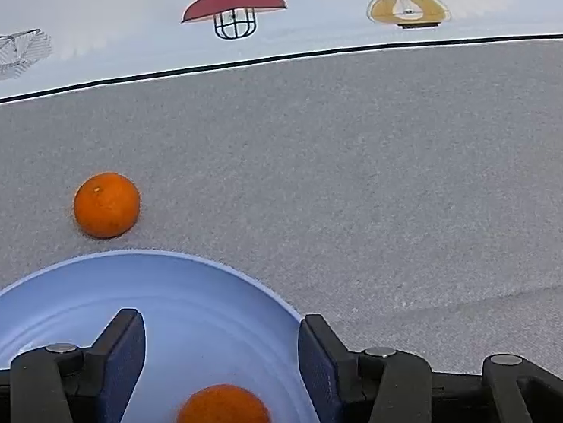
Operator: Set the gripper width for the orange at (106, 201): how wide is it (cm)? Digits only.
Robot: 3.7
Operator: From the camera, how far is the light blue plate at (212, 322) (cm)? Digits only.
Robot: 25.9
